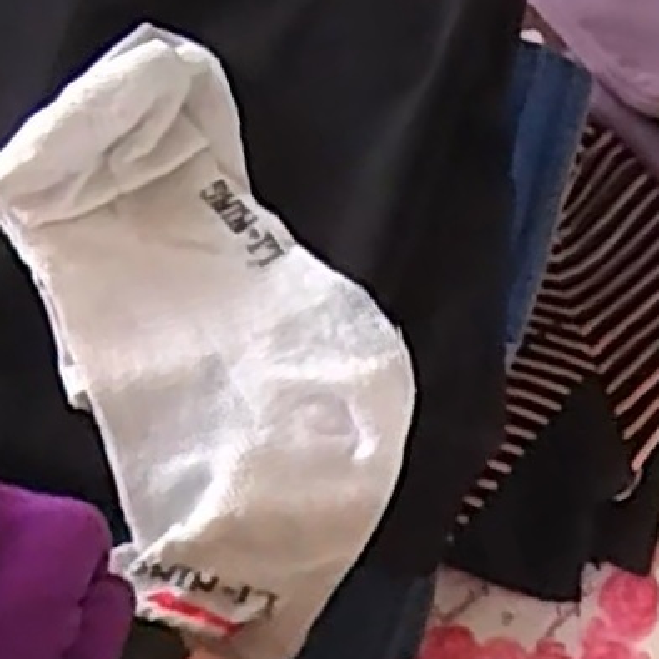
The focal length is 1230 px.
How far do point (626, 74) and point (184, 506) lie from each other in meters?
0.30

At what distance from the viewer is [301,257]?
0.48m

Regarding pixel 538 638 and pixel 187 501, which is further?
pixel 538 638

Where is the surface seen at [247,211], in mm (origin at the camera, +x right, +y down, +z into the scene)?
(-32, -47, 489)

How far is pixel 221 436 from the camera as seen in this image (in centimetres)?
46.0

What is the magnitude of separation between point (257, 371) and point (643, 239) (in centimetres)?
22.3

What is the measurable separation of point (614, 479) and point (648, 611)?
5.7 cm

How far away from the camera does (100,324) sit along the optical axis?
1.541 ft

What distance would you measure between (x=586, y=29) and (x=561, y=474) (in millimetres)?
230

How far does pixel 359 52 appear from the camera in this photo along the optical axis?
51.0 cm

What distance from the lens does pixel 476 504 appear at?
0.53 meters

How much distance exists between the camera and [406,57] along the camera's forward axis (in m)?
0.51

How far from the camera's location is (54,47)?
51.6 centimetres

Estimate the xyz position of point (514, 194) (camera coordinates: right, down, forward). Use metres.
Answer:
(0.079, -0.057, 0.517)

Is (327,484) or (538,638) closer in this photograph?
(327,484)

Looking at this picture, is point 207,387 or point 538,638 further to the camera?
point 538,638

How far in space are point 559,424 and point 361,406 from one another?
118 millimetres

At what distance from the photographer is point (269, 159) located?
498 mm

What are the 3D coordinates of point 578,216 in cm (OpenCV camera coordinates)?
(12.1, -5.5, 59.2)

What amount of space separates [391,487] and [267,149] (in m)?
0.15

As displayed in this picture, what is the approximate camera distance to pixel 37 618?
0.36 metres
